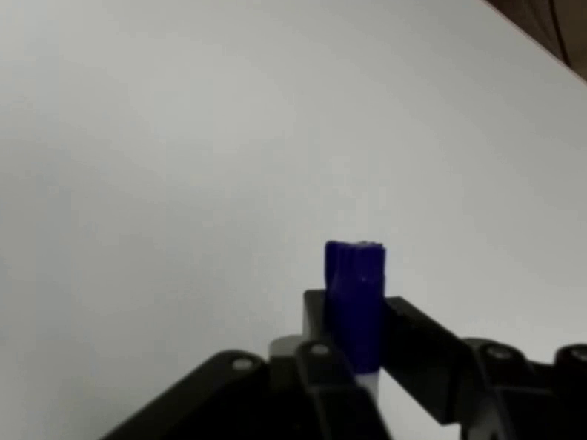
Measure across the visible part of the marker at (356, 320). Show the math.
True size ≈ 1.8 cm
Endpoints: (324, 320), (384, 320)
Apparent size = 384 − 324 = 60 px
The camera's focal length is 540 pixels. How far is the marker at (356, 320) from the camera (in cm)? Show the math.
Depth = focal length × true size / apparent size = 540 × 1.8 / 60 = 16.2 cm
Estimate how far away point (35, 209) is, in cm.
30.4
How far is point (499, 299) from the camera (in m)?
0.35
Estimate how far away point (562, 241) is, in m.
0.36
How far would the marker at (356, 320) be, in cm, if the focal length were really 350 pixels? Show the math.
Depth = focal length × true size / apparent size = 350 × 1.8 / 60 = 10.5 cm
